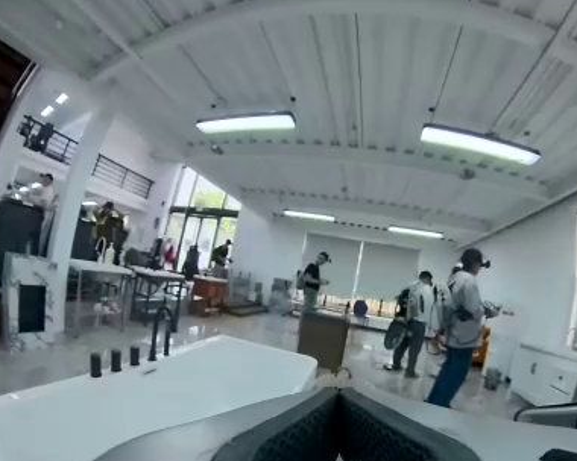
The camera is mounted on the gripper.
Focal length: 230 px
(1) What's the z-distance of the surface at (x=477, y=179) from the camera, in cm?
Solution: That's 233.8 centimetres.
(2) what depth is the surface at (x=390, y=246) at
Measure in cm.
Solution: Roughly 505.5 centimetres.
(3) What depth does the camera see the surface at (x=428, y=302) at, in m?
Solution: Around 2.532 metres.
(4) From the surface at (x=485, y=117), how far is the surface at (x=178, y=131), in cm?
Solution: Best guess: 395.9 centimetres.
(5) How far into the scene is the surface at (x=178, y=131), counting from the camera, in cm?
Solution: Roughly 348.6 centimetres.
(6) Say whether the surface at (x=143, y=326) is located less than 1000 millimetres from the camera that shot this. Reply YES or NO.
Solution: NO
